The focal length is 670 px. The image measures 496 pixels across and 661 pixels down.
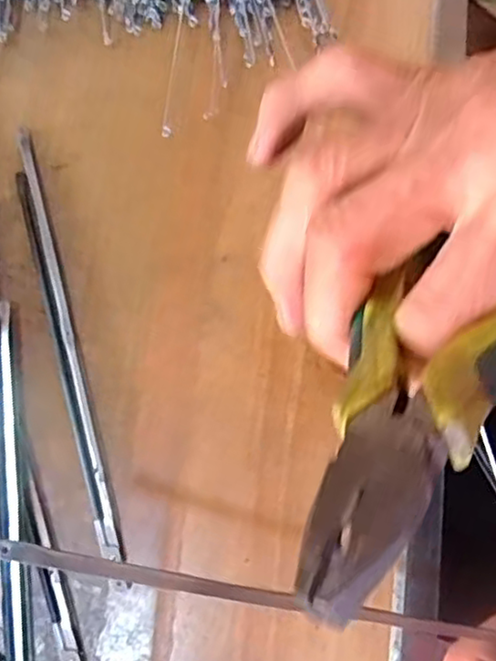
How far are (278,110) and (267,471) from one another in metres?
0.13

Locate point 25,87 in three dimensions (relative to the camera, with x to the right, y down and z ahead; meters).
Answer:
(-0.094, -0.101, 0.294)

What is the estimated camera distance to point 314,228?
0.18 metres

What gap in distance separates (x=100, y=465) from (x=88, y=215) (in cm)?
10.3

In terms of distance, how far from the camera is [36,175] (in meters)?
0.28

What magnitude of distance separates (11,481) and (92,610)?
2.22 inches

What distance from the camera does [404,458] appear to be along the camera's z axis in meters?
0.14

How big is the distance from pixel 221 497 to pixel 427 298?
0.12 metres

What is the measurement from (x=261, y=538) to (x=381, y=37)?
8.56 inches

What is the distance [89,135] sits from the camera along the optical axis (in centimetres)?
29.1

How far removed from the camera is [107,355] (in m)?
0.26

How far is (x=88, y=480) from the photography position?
9.74 inches

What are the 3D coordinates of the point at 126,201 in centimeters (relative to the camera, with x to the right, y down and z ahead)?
(-5.1, -5.2, 28.5)

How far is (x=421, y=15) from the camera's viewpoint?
31.0cm

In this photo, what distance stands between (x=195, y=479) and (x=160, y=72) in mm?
174

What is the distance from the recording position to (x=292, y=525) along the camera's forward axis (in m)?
0.25

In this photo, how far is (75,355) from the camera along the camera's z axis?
262 millimetres

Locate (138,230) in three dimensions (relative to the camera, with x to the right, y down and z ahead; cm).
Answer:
(-4.6, -4.0, 28.1)
